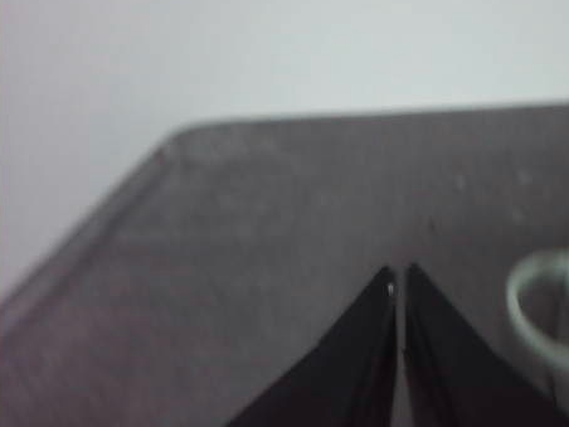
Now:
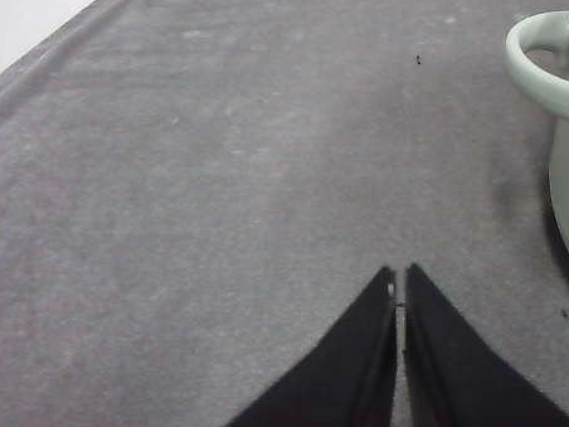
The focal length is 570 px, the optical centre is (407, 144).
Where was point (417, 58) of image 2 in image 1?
[430, 224]
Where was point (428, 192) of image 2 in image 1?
hidden
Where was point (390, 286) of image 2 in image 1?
on the gripper
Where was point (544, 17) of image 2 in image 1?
[537, 260]
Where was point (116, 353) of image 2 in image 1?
out of view
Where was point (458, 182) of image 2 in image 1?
hidden
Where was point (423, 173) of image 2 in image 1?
hidden
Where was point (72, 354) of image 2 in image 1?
out of view
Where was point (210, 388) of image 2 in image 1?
out of view
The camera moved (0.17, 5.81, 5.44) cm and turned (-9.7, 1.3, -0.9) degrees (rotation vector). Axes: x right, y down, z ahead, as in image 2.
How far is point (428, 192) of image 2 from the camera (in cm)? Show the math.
Match in image 1: hidden, so can't triangulate
Depth by eye ≈ 33.4 cm
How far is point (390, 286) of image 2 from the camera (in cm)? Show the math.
Match in image 1: it moves with the camera, so can't triangulate
Depth by eye ≈ 11.8 cm
